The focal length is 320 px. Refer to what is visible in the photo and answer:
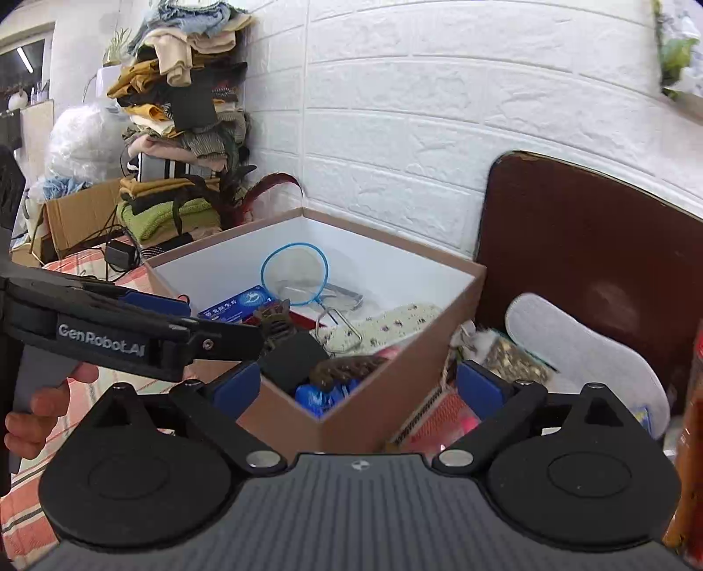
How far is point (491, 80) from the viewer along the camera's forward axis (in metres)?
0.276

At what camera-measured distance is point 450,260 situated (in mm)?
372

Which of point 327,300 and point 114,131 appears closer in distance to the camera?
point 327,300

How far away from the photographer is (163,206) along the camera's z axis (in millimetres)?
523

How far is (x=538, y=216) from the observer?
0.287 meters

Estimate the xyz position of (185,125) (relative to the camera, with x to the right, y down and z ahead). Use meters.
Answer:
(-0.312, -0.283, 0.478)

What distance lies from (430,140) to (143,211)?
52.3 cm

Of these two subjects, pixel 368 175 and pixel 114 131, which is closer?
pixel 368 175

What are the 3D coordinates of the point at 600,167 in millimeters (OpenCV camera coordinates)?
(227, -111, 236)

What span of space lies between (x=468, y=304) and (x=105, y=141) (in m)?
1.086

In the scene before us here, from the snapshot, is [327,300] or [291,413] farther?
[327,300]

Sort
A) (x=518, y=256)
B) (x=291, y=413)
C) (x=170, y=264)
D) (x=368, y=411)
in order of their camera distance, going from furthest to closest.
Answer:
(x=170, y=264), (x=518, y=256), (x=368, y=411), (x=291, y=413)

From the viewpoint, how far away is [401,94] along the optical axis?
35.4 centimetres

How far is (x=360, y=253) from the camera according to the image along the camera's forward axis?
456 millimetres

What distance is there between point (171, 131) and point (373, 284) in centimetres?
45.8

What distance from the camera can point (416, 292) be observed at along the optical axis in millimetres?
418

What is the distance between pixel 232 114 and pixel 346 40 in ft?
0.901

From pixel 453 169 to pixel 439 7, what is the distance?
204 mm

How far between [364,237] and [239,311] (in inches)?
7.79

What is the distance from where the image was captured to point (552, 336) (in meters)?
0.293

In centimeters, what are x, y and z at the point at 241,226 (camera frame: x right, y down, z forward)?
(-16.2, -7.9, 42.6)

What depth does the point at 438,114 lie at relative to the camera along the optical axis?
0.335m

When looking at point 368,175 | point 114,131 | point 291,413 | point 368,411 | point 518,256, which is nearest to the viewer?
point 291,413
